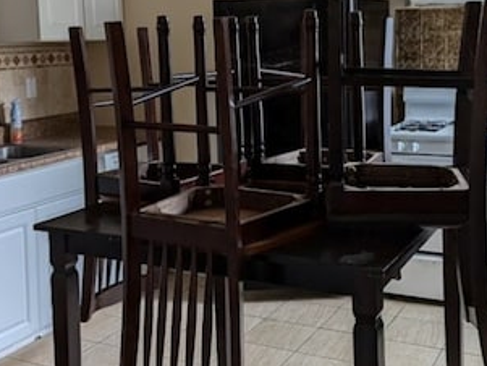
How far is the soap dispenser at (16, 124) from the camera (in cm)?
383.4
